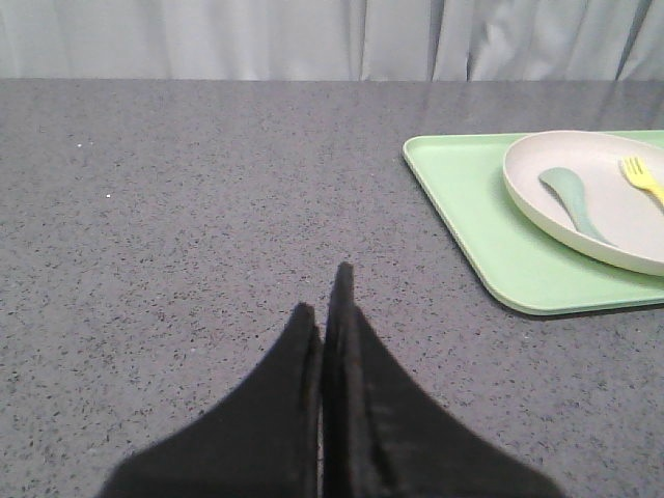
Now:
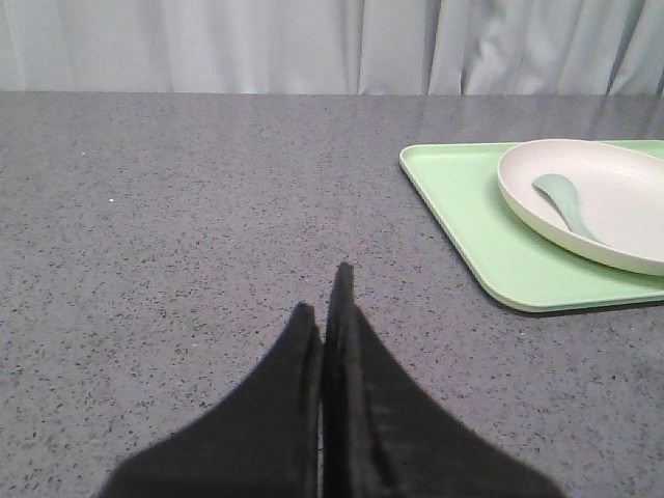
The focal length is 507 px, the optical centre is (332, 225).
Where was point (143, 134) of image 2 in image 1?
[141, 124]
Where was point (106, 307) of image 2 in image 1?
[103, 310]
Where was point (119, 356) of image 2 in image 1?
[117, 362]
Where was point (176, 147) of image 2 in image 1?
[175, 138]
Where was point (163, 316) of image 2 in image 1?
[161, 320]
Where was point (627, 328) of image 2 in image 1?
[633, 331]
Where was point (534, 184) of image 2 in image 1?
[541, 178]
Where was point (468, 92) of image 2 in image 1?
[474, 78]
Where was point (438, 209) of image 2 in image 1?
[442, 205]
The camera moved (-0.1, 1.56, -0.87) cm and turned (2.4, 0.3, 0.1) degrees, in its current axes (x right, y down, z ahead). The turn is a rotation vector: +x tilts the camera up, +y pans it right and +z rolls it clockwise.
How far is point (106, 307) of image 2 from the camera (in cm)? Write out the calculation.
In image 1: (103, 310)
Lens distortion: small
Without the rotation = (103, 310) rotated by (-2.4, -0.3, -0.1) degrees = (98, 333)
Disparity in y = 333 − 307 = 26 px
Pixels from centre = 333 − 225 = 108 px
Depth = (focal length × move down − pixels from centre × move ahead) ÷ disparity = (507 × 1.56 − 108 × (-0.87)) ÷ 26 = (790.92 − (-93.96)) ÷ 26 = 884.88 ÷ 26 = 34.0 cm
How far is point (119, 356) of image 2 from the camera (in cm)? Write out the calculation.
In image 1: (117, 362)
Lens distortion: small
Without the rotation = (117, 362) rotated by (-2.4, -0.3, -0.1) degrees = (111, 386)
Disparity in y = 386 − 356 = 30 px
Pixels from centre = 386 − 225 = 161 px
Depth = (focal length × move down − pixels from centre × move ahead) ÷ disparity = (507 × 1.56 − 161 × (-0.87)) ÷ 30 = (790.92 − (-140.07)) ÷ 30 = 930.99 ÷ 30 = 31.0 cm
